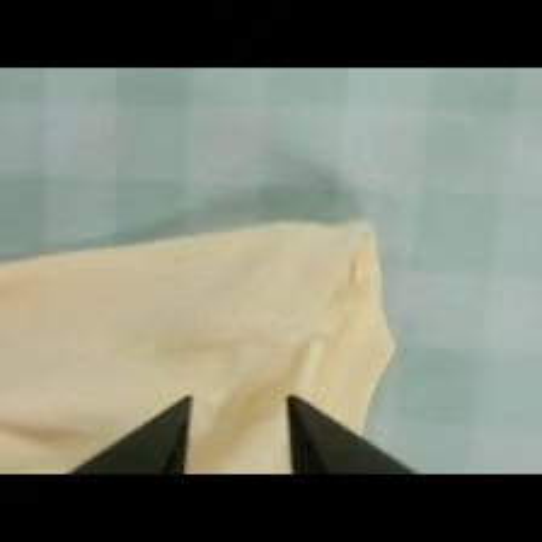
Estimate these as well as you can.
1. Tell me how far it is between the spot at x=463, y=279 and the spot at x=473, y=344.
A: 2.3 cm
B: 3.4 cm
B
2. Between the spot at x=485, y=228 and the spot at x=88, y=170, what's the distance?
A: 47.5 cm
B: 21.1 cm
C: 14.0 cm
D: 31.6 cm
B
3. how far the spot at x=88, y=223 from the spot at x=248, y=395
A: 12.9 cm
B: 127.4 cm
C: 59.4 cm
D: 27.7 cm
A
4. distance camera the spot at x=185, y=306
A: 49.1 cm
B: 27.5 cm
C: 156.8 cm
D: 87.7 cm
B
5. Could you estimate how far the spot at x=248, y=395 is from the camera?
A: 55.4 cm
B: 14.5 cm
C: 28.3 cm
C
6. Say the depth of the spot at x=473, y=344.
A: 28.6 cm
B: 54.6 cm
A
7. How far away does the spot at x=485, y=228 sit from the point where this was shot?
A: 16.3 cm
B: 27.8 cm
B
